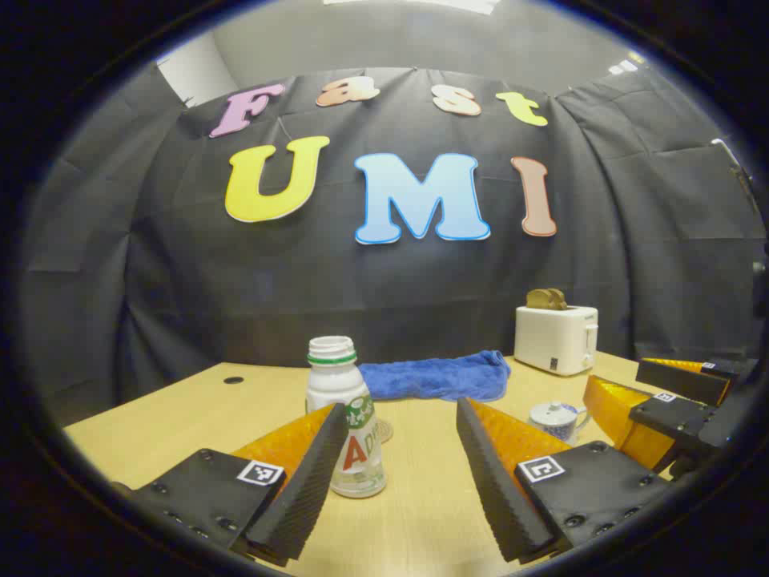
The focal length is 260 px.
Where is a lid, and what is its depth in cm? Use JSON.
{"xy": [332, 349], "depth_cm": 19.8}
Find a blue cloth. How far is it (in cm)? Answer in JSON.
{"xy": [470, 377], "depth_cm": 50.9}
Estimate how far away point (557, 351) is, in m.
0.484
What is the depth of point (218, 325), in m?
0.641
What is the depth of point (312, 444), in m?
0.096
